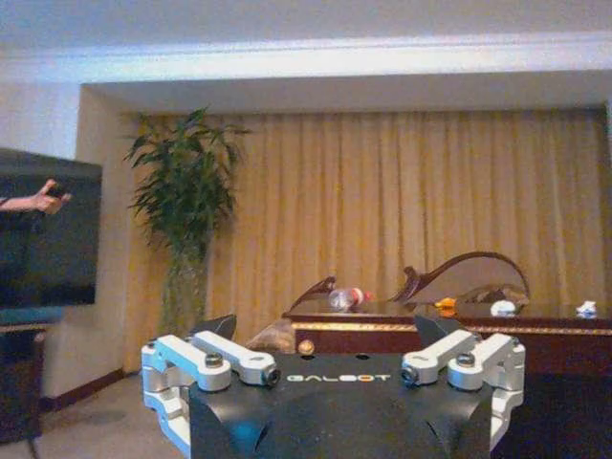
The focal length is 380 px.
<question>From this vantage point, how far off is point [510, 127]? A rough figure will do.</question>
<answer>324 centimetres</answer>
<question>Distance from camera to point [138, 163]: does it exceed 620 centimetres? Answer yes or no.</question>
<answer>no</answer>
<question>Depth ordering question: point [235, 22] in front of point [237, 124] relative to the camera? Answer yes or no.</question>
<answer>yes</answer>
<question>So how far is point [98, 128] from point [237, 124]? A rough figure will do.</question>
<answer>112 centimetres</answer>
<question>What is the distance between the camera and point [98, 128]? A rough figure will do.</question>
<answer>287 centimetres</answer>
